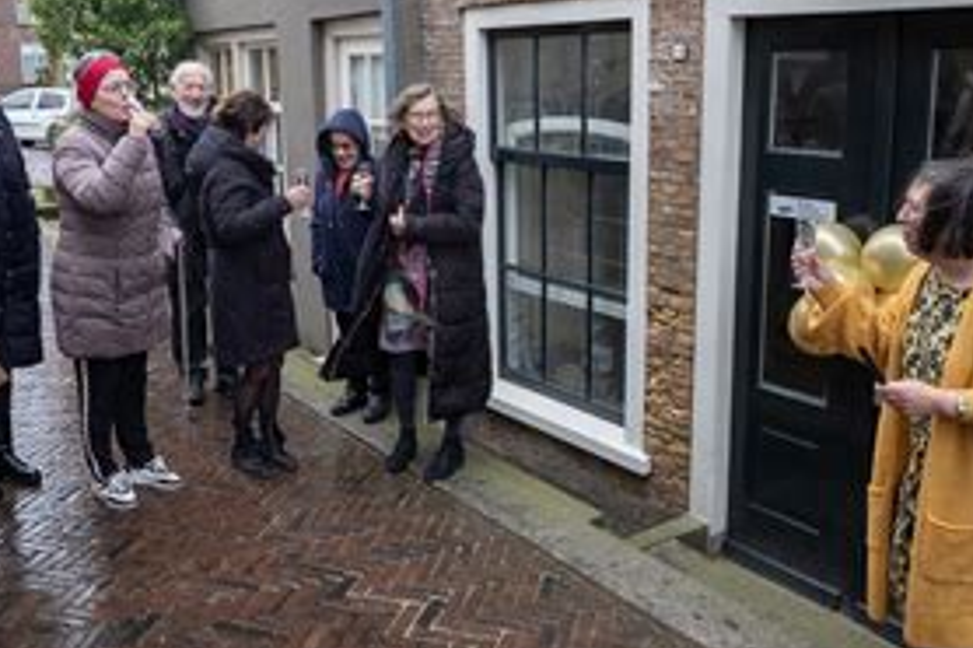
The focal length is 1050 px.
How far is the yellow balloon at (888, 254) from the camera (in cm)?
320.9
